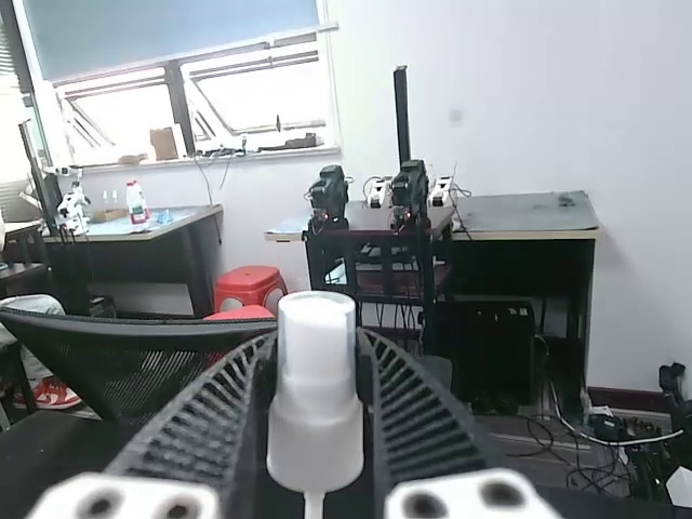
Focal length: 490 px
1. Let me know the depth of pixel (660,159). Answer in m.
1.41 m
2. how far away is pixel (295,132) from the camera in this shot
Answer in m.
2.18 m
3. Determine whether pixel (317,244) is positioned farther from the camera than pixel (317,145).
No
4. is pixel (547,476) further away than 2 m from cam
No
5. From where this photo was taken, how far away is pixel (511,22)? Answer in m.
1.62 m
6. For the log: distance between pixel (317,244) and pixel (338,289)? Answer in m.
0.14 m
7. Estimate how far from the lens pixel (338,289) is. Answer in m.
1.36 m
